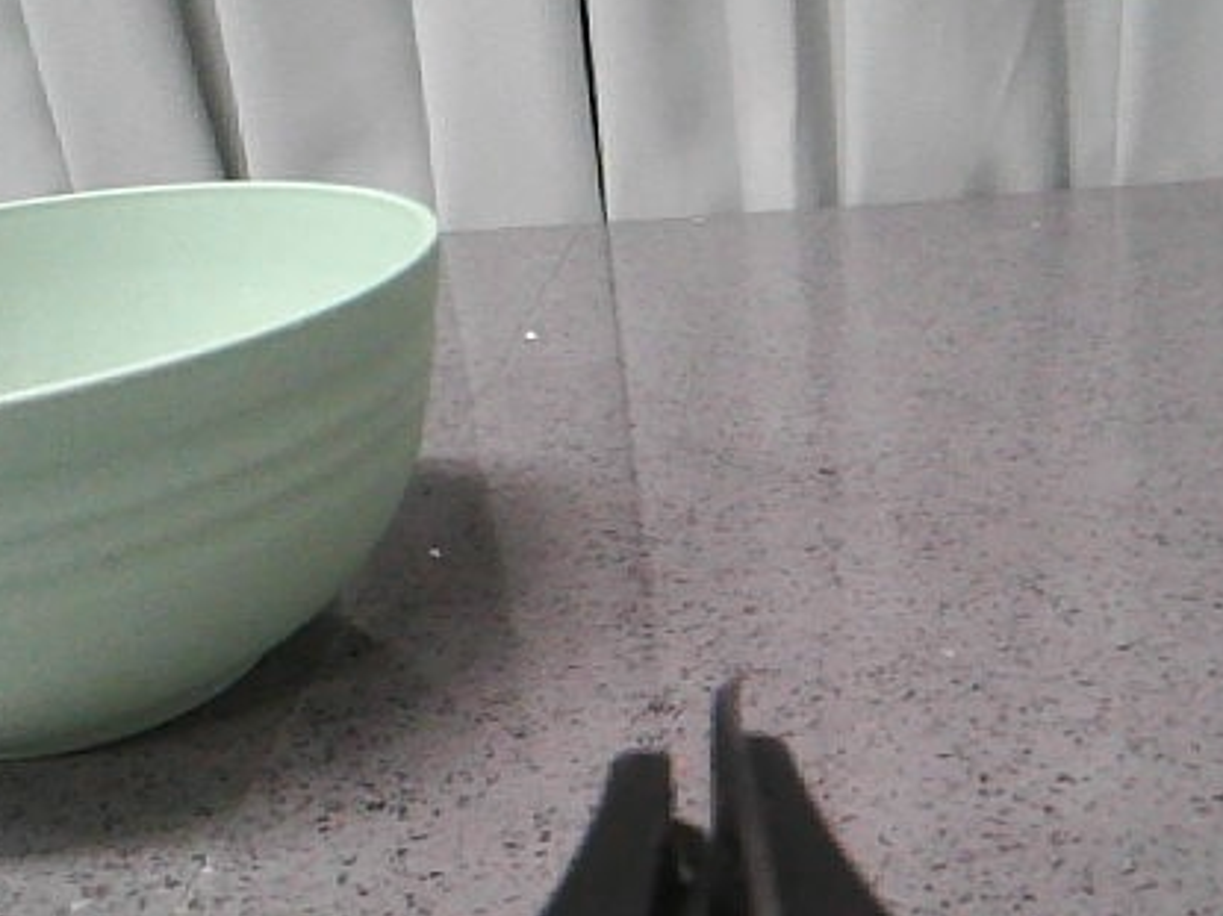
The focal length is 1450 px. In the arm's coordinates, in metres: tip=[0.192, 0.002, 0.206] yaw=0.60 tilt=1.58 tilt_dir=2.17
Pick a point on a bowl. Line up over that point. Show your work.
Bowl: at (81, 443)
Spot straight below the gripper: below the image
Gap right in the image ≈ -0.105 m
Gap up in the image ≈ 0.133 m
Image right, in the arm's axes = (cos(yaw), sin(yaw)) = (cos(0.60), sin(0.60)) = (0.825, 0.565)
Image up, in the arm's axes = (-sin(yaw), cos(yaw)) = (-0.565, 0.825)
Move = gap right × image right + gap up × image up = -0.105 × (0.825, 0.565) + 0.133 × (-0.565, 0.825) = (-0.162, 0.050) m
New position = tip + move = (0.192, 0.002) + (-0.162, 0.050) = (0.030, 0.052) m
Length of the move = √((-0.162)² + 0.050²) = 0.170 m
Lined up already (within 0.02 m)? 0.170 ≥ 0.02, so no
